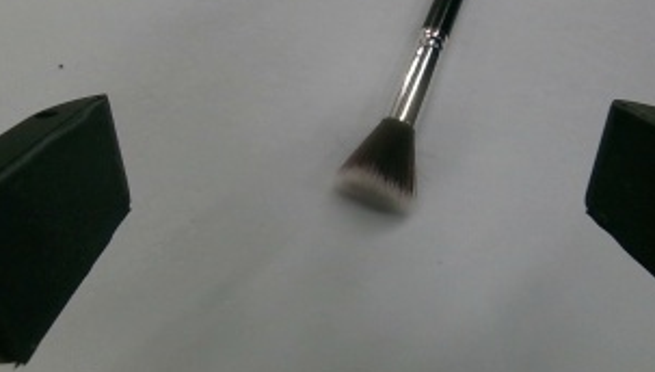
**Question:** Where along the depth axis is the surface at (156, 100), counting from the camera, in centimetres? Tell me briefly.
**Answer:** That's 18.4 cm.

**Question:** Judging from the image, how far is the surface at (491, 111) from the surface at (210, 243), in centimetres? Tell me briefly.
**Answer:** Roughly 12.2 cm in a straight line.

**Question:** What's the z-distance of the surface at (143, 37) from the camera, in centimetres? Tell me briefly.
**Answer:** Depth: 19.2 cm.

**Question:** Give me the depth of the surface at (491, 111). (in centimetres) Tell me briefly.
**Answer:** 19.1 cm, roughly.

